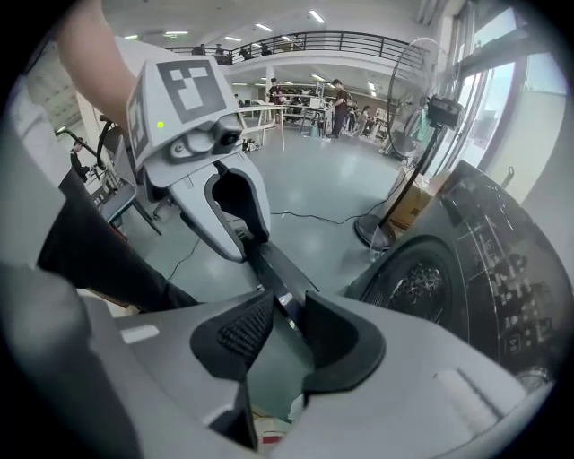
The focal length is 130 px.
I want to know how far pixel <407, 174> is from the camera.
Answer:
38.3 inches
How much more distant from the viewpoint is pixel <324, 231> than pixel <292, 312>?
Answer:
39.2 inches
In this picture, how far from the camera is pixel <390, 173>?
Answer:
81.1 inches
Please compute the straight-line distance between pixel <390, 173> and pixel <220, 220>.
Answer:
114.3 inches
